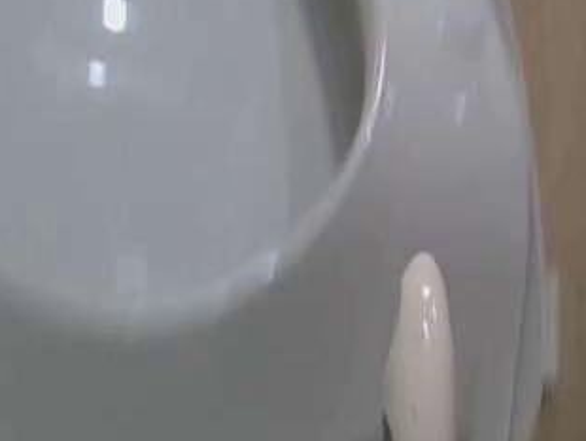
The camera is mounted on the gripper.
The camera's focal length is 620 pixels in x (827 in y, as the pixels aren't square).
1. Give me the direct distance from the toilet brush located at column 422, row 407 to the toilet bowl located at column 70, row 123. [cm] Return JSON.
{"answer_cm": 18.0}
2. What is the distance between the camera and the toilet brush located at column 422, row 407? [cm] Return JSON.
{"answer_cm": 17.0}
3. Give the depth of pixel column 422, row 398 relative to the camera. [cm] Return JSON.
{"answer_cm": 17.1}
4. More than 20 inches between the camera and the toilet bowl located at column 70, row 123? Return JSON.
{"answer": false}
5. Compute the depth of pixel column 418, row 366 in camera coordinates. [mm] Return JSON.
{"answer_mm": 174}
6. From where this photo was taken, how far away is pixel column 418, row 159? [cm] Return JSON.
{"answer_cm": 26.2}
